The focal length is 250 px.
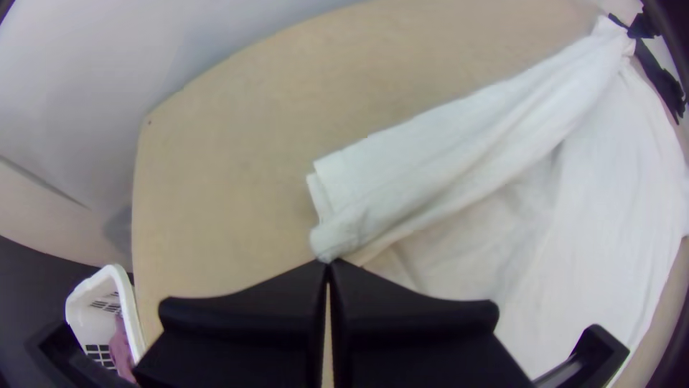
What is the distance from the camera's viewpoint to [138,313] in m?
0.198

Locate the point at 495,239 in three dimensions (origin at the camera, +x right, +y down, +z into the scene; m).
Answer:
(0.116, 0.028, 0.140)

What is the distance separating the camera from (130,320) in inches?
7.35

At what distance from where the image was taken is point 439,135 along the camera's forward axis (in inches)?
6.48

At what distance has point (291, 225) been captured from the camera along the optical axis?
183mm

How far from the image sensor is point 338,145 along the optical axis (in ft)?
0.638

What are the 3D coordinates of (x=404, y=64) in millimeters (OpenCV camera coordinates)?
(75, -130, 206)

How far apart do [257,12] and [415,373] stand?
1.246 feet

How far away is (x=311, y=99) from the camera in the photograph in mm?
218

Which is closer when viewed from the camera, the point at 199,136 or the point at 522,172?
the point at 522,172

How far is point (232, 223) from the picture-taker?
0.197m

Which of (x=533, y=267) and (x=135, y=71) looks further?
(x=135, y=71)

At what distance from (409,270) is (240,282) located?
12.6cm

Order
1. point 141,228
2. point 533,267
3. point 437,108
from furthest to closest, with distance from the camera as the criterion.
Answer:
point 141,228 → point 437,108 → point 533,267

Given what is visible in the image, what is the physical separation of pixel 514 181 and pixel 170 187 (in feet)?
1.068

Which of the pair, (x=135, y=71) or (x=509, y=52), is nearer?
(x=509, y=52)

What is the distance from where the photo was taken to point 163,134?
0.901 feet

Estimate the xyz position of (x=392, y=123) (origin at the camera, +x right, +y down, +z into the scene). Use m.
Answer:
(0.053, -0.060, 0.188)

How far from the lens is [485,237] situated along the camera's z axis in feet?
0.468

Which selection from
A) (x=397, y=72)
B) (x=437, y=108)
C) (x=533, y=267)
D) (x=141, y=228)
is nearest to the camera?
(x=533, y=267)

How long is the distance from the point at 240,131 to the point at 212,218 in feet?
0.295

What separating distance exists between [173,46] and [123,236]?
0.688 meters

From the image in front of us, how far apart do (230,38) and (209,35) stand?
0.032 meters
